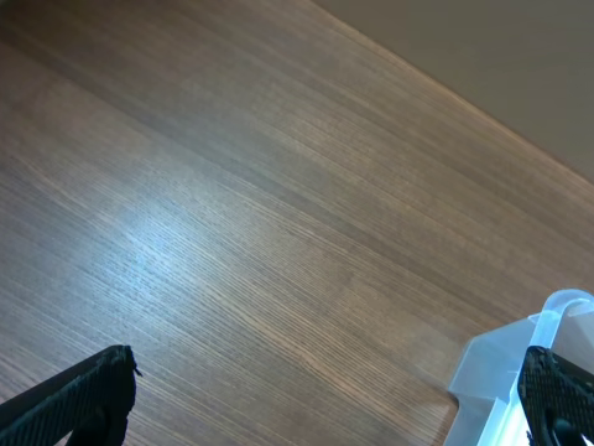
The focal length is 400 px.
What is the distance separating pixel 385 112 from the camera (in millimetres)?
469

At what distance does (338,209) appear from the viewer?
41.7cm

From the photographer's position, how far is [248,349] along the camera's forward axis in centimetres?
35.9

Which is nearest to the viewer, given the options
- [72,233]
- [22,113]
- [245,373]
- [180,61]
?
[245,373]

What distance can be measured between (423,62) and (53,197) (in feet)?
1.416

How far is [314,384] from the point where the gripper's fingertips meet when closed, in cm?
28.2

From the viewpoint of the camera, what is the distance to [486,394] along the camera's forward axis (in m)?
0.281

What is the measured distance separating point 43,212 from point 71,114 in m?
0.106

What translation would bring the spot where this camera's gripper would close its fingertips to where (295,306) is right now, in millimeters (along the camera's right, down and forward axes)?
(-8, 44, 282)

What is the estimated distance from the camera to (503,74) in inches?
17.13

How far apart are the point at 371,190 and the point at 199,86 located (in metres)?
0.220

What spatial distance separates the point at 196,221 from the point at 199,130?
10.1 centimetres

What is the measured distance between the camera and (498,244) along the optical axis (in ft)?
1.395

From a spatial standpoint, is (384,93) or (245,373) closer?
(245,373)

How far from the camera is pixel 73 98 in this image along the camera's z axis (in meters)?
0.426

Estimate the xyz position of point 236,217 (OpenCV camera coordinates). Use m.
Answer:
(-0.058, -0.005, 0.401)

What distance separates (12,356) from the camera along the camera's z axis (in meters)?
0.338

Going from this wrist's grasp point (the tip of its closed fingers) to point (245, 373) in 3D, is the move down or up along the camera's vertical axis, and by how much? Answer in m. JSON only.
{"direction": "down", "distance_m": 0.096}

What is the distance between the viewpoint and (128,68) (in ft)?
1.468

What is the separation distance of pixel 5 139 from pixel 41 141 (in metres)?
0.031

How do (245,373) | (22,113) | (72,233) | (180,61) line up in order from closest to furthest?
(245,373)
(72,233)
(22,113)
(180,61)

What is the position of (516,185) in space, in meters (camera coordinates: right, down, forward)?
(0.262, -0.045, 0.456)

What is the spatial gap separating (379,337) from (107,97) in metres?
0.367

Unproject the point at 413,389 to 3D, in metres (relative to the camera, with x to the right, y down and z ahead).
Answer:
(0.108, 0.154, 0.362)

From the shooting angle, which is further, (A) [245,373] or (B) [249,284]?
(B) [249,284]

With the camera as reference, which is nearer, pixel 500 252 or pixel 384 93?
pixel 500 252

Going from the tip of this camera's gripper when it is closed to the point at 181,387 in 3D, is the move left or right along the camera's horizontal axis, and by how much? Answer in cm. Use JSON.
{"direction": "left", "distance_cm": 10.3}
